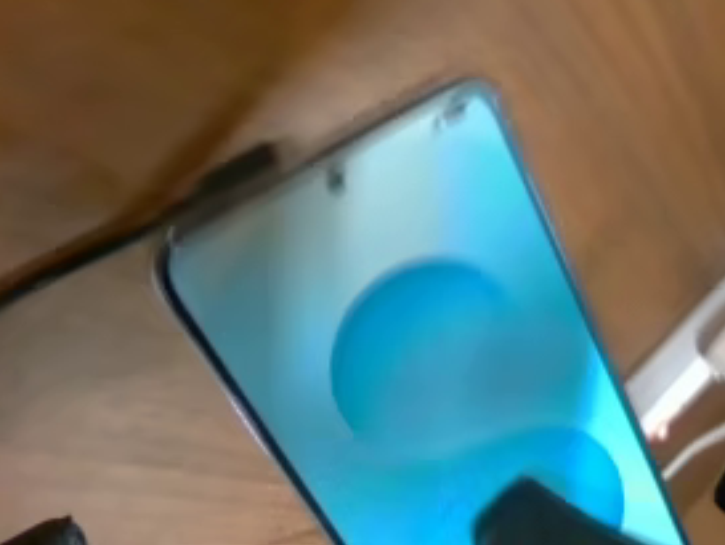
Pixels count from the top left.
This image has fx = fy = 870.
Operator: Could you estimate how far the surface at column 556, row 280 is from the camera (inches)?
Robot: In this image, the depth of the surface at column 556, row 280 is roughly 6.8in.
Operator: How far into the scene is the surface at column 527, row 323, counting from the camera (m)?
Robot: The camera is separated from the surface at column 527, row 323 by 0.173m.
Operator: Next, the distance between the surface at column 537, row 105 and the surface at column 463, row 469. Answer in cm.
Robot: Going straight from the surface at column 537, row 105 to the surface at column 463, row 469 covers 15.6cm.
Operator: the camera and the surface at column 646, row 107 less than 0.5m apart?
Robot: yes
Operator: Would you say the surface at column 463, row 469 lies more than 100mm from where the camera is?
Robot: yes
